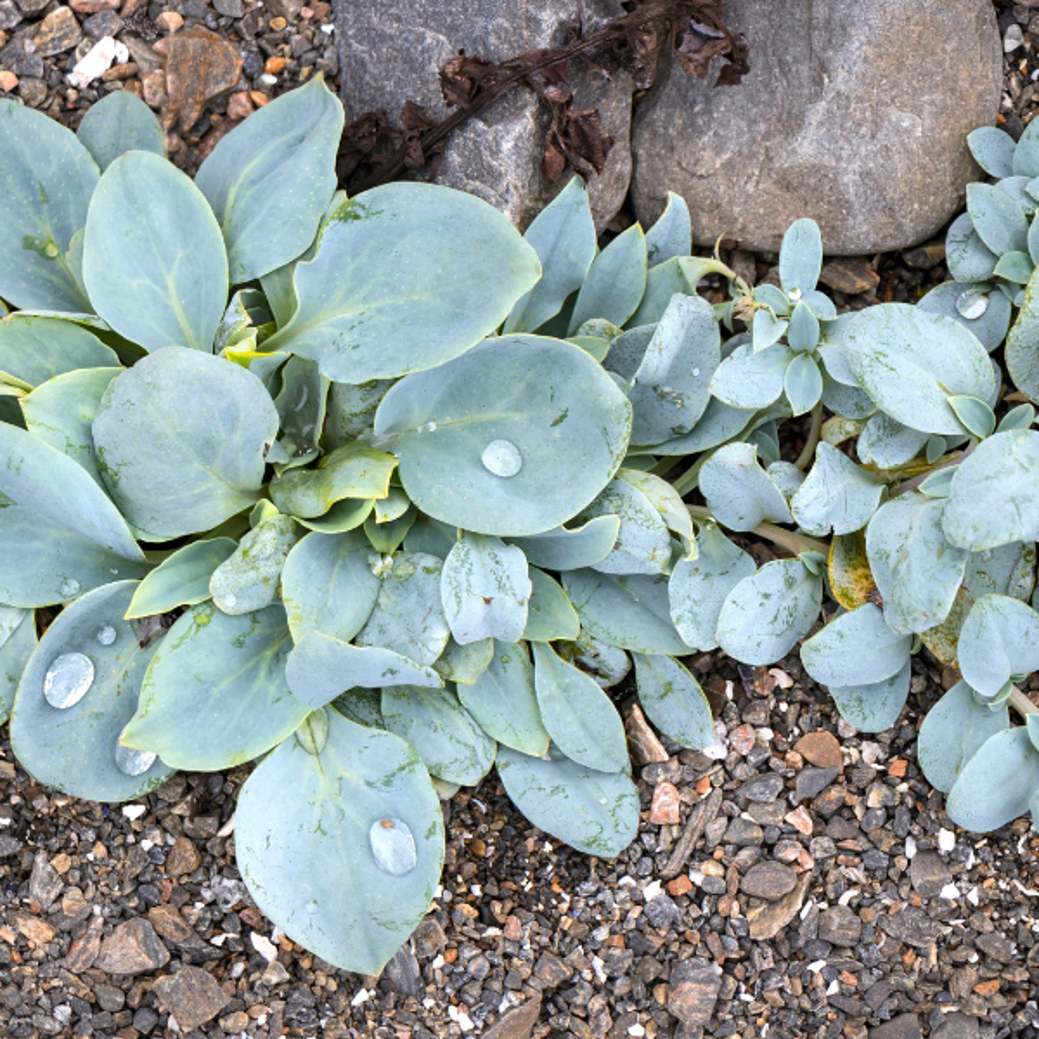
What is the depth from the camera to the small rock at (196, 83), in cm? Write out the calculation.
Edges: (191, 28), (190, 127)
True size parallel to the image plane ≈ 2.8 cm
Apparent size = √((191 − 190)² + (127 − 28)²) = 99 px
Focal length ≈ 2140 px
Depth = focal length × true size ÷ apparent size = 2140 × 2.8 ÷ 99 = 60.5 cm
